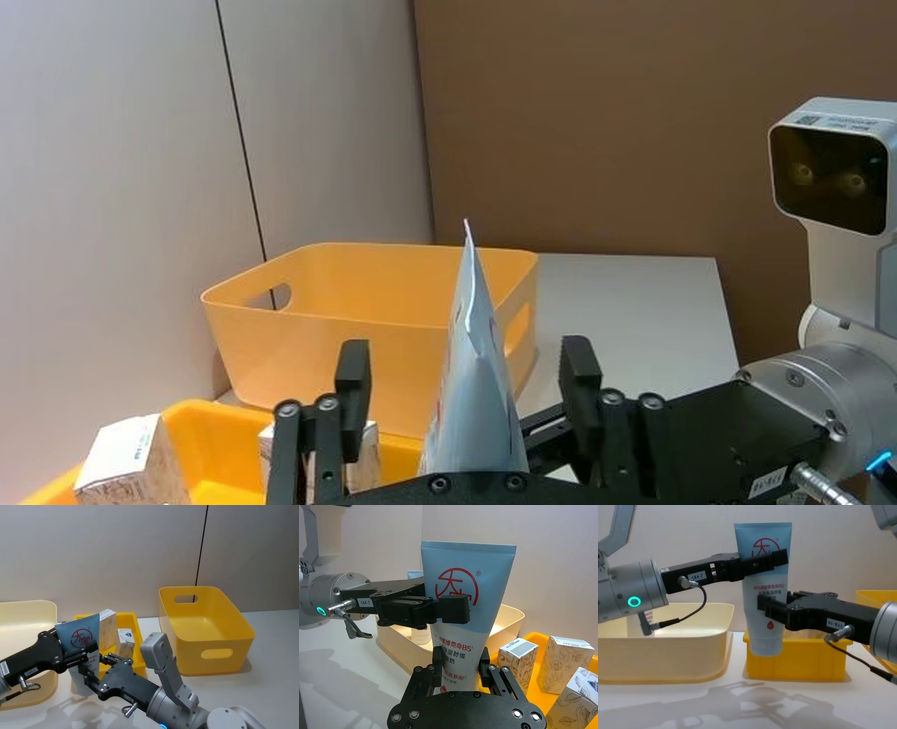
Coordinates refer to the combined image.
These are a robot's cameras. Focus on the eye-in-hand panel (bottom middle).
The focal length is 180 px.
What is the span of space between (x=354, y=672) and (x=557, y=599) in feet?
1.558

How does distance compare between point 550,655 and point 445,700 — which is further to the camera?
point 550,655

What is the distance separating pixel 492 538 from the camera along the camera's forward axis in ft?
1.764

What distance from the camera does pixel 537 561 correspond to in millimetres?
458

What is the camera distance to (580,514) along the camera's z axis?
0.377 meters

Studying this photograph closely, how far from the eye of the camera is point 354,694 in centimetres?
29.8

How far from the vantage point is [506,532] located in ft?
1.645

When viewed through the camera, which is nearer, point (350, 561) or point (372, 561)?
point (350, 561)

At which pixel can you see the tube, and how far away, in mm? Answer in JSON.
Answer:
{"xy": [489, 589], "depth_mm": 142}

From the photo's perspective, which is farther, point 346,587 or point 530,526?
point 530,526

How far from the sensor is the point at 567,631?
1.444 feet

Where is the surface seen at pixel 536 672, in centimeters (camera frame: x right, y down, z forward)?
(18.1, 11.6, 38.0)

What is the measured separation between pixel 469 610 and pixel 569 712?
0.177 m

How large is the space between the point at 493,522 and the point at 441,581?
0.465m

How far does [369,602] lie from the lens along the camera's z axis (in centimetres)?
18.0

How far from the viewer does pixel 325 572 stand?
224 millimetres

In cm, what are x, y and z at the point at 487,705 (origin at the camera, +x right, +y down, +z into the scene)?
(2.4, 5.5, 11.3)
